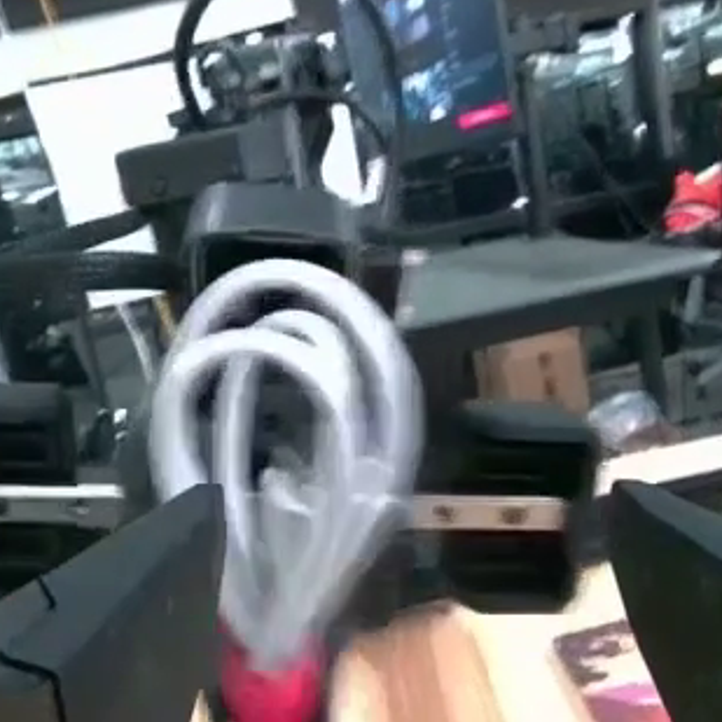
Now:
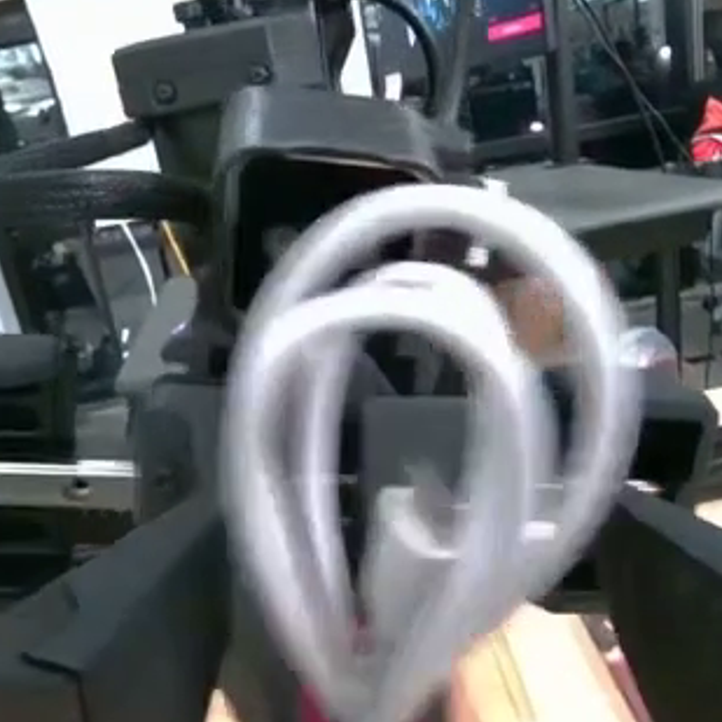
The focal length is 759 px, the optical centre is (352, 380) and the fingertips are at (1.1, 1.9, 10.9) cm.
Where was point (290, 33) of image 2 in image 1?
[257, 138]
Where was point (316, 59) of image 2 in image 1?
[287, 155]
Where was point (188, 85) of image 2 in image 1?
[176, 180]
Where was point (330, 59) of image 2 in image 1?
[310, 152]
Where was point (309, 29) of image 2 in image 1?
[280, 130]
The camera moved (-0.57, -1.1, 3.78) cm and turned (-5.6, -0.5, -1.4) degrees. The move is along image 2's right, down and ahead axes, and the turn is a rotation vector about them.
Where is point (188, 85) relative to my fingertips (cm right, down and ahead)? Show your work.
In image 1: (176, 180)
Lens distortion: small
Without the rotation = (176, 180) rotated by (5.6, 0.5, 1.4) degrees = (184, 94)
Shift in y = 94 − 85 = 9 px, too small to triangulate
Depth by eye ≈ 21.7 cm
Right of the camera = (x − centre x) × depth / focal length = (188 − 352) × 21.7 / 759 = -4.7 cm
Down from the camera = (y − centre y) × depth / focal length = (85 − 380) × 21.7 / 759 = -8.4 cm
Offset = (right, down, depth) − fingertips = (-4.7, -8.4, 21.7) − (1.1, 1.9, 10.9) = (-5.8, -10.3, 10.8) cm
Between the fingers? no
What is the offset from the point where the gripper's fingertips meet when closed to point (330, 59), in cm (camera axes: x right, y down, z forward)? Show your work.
In image 1: (310, 152)
Lens distortion: small
Without the rotation = (310, 152) rotated by (5.6, 0.5, 1.4) degrees = (322, 68)
Shift in y = 68 − 59 = 9 px, too small to triangulate
Depth by eye ≈ 21.0 cm
Right of the camera = (x − centre x) × depth / focal length = (330 − 352) × 21.0 / 759 = -0.6 cm
Down from the camera = (y − centre y) × depth / focal length = (59 − 380) × 21.0 / 759 = -8.9 cm
Offset = (right, down, depth) − fingertips = (-0.6, -8.9, 21.0) − (1.1, 1.9, 10.9) = (-1.7, -10.8, 10.1) cm
Between the fingers? no
